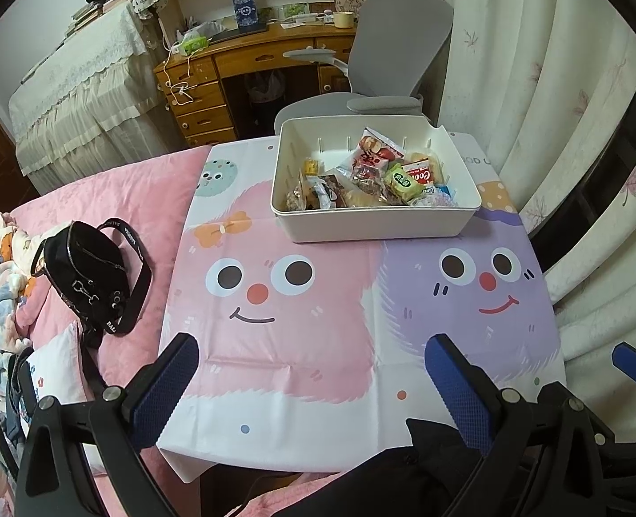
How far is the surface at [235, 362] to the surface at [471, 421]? 346 millimeters.
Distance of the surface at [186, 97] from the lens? 1141 millimeters.
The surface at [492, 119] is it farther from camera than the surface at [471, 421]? Yep.
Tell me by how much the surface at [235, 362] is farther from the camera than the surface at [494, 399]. 292 millimeters.
